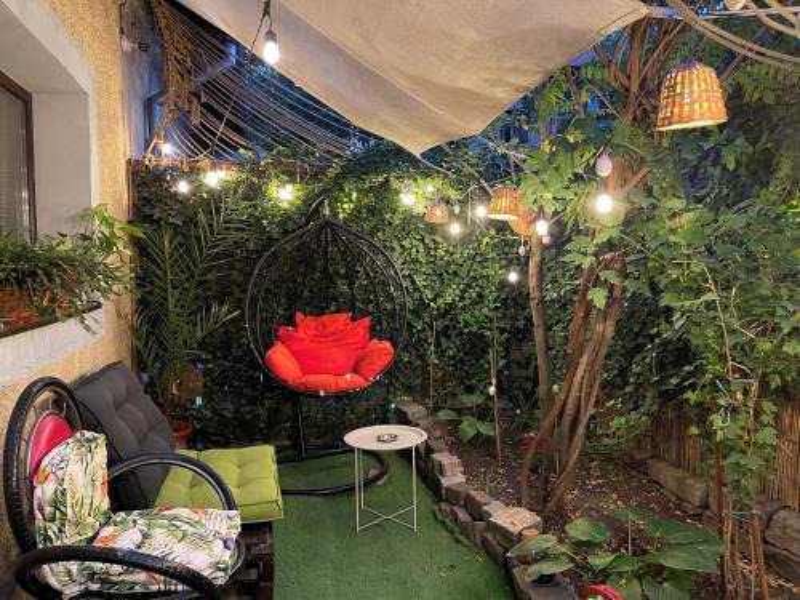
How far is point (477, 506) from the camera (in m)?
2.902
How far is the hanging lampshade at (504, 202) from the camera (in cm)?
301.2
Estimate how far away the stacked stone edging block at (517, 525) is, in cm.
255.5
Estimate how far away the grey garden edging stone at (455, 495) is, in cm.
306.8
